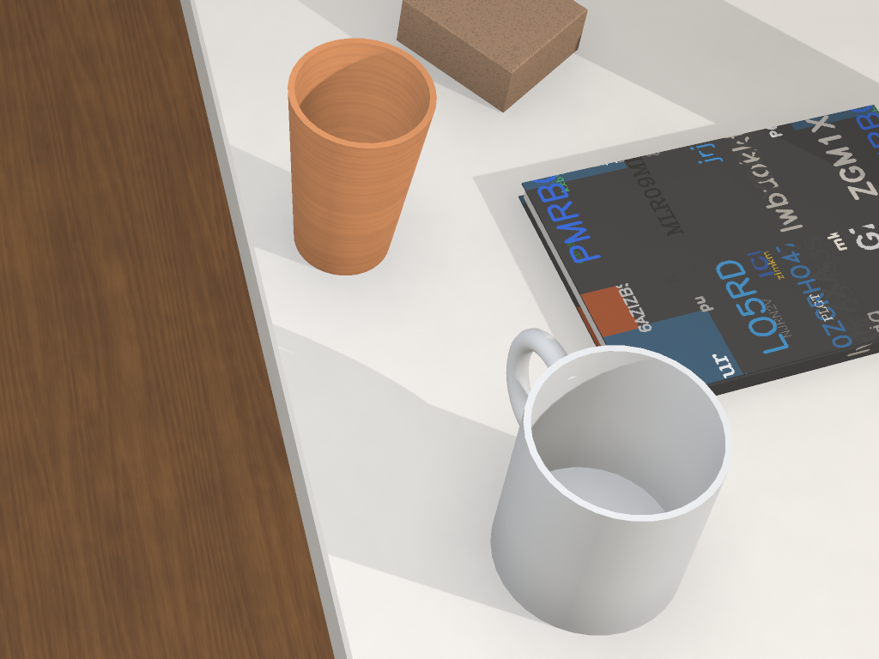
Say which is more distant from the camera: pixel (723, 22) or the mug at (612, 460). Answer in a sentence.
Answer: My answer is pixel (723, 22).
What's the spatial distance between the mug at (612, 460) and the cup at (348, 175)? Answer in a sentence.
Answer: I get 172 mm.
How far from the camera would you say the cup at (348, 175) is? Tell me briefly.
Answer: 947 mm.
